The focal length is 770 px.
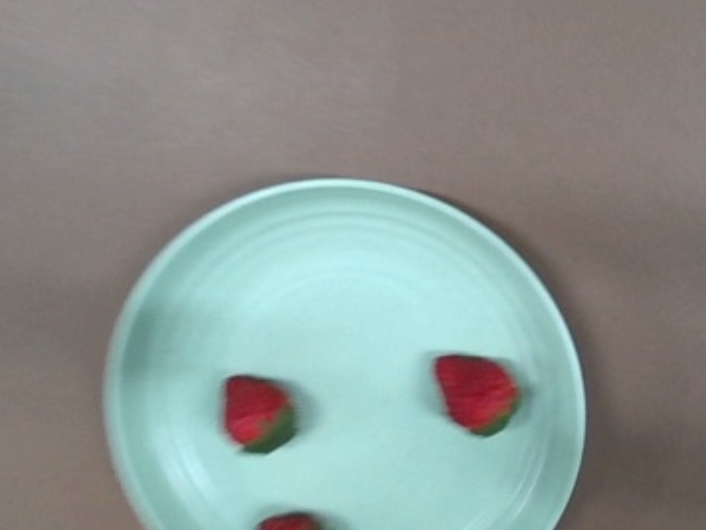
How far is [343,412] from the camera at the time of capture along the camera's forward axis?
33.6cm

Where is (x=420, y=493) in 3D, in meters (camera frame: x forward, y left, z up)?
(0.335, -0.030, -0.103)

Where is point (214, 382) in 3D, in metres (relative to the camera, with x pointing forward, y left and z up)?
(0.342, 0.061, -0.053)

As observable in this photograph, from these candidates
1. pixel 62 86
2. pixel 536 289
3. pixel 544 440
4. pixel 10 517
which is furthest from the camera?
pixel 10 517

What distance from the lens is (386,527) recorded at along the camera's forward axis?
0.34m

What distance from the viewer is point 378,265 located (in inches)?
12.75

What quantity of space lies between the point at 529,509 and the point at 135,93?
240mm

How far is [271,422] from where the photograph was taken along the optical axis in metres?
0.31

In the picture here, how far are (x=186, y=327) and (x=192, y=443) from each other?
0.06m

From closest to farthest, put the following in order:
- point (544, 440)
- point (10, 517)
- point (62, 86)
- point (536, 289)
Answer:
point (536, 289) → point (544, 440) → point (62, 86) → point (10, 517)

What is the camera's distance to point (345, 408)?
0.34 metres

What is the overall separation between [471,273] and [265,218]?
0.09 m

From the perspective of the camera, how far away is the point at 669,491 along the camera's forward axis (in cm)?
32.3

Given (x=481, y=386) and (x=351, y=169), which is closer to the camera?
(x=481, y=386)

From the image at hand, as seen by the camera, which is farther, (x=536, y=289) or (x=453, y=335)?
(x=453, y=335)

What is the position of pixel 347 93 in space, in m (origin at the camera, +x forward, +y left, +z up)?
(0.320, 0.002, 0.068)

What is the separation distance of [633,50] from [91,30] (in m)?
0.22

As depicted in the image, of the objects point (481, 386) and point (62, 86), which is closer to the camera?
point (481, 386)

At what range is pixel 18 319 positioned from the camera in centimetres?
35.7

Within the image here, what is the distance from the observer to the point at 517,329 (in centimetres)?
31.2

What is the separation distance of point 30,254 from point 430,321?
0.586ft

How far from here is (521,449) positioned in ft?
1.05

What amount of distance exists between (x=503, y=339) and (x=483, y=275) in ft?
0.09
